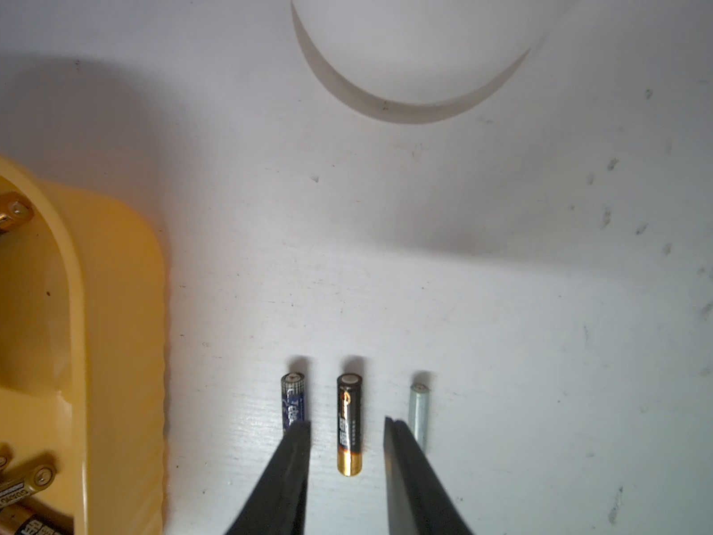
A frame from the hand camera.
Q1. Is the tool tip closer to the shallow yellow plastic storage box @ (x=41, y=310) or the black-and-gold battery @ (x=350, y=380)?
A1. the black-and-gold battery

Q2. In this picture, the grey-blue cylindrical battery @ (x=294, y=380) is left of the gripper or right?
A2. left

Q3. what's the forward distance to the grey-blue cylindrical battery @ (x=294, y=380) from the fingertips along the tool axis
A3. 6 cm

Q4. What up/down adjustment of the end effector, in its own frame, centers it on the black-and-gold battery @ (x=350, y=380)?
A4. 4 cm down

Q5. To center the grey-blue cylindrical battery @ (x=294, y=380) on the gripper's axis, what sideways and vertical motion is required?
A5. 3 cm to the left and 4 cm down

